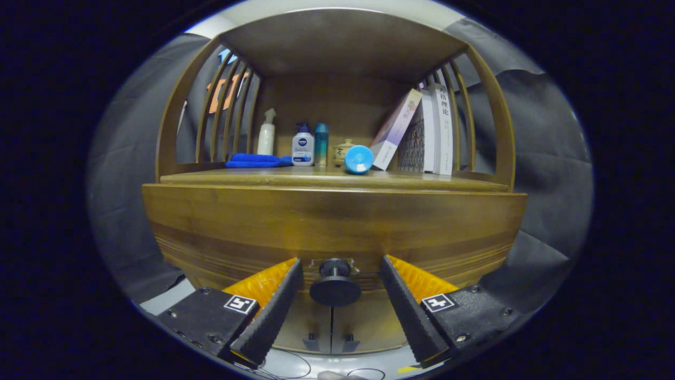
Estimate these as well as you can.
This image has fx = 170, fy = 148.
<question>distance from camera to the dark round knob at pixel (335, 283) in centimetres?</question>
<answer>about 10.2 centimeters</answer>
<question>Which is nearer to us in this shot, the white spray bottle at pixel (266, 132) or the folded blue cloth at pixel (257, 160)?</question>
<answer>the folded blue cloth</answer>
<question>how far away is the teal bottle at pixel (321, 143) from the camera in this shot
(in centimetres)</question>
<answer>about 45.1 centimeters</answer>
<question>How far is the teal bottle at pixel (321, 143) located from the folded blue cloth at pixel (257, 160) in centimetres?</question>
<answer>about 18.2 centimeters</answer>
